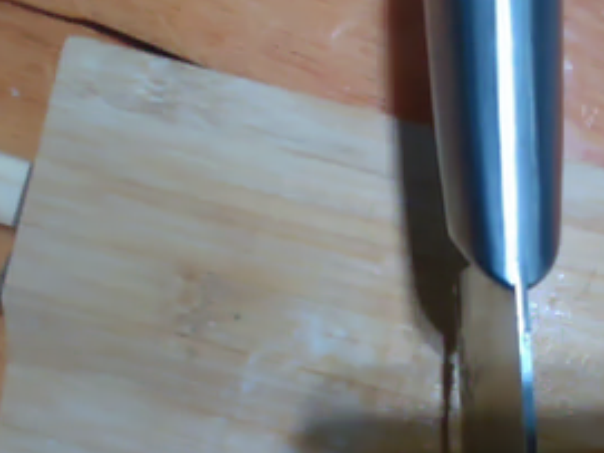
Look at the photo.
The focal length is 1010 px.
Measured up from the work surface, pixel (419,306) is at 1.6cm.
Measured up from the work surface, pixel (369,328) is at 1.6cm.
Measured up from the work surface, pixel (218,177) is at 1.7cm.
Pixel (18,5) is 0.0cm above the work surface.
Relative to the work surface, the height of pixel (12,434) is 1.6cm.
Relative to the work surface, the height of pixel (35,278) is 1.7cm.
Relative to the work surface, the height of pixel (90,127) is 1.7cm.
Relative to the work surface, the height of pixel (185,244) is 1.7cm.
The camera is 29.2cm above the work surface.
